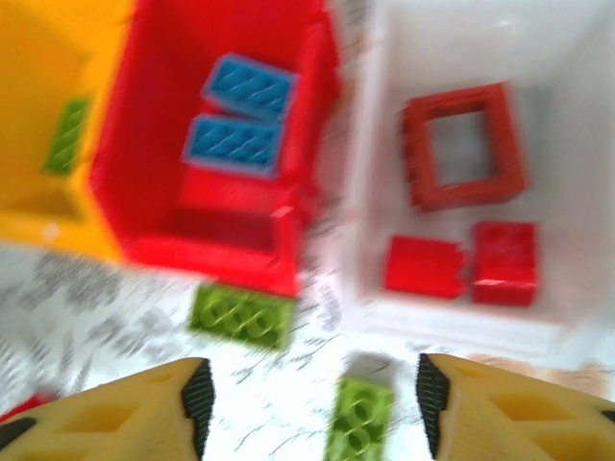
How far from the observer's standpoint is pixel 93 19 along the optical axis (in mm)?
265

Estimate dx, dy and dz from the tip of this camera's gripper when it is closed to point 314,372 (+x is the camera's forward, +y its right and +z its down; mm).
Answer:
(146, 2, 55)

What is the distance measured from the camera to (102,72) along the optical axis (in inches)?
8.65

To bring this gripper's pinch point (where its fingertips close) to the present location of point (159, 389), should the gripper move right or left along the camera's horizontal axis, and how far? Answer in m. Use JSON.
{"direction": "left", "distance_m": 0.031}

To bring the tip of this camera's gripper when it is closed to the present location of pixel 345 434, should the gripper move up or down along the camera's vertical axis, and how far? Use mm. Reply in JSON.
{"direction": "down", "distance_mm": 79}

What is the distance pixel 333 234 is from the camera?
0.828 feet

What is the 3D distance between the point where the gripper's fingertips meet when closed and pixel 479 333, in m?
0.13

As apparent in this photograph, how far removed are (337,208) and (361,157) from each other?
8.1 cm

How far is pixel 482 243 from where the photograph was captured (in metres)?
0.21

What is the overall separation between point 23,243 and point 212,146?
15.6 centimetres

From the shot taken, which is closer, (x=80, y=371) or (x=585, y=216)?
(x=585, y=216)

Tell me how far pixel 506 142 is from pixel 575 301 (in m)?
0.09

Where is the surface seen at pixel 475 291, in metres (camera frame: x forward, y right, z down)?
(0.215, 0.095, 0.035)

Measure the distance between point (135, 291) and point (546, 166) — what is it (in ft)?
0.96

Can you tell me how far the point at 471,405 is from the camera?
6.8 cm

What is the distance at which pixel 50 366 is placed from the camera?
27.9cm

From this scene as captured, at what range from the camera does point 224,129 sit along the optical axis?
10.11 inches

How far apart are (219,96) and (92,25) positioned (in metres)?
0.11

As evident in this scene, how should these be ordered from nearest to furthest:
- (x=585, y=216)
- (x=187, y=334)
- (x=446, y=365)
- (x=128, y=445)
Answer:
(x=128, y=445), (x=446, y=365), (x=585, y=216), (x=187, y=334)

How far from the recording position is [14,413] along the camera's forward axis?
260 millimetres

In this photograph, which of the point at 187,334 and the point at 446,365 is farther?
the point at 187,334

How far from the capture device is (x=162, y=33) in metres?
0.24

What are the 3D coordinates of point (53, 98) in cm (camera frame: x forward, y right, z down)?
(29.5, -20.4, -10.5)

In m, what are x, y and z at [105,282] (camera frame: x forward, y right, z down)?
(0.282, -0.155, 0.040)

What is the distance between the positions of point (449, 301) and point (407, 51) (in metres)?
0.15

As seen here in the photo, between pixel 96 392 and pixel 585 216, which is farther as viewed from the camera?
pixel 585 216

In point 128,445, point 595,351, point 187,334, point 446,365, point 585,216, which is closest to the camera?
point 128,445
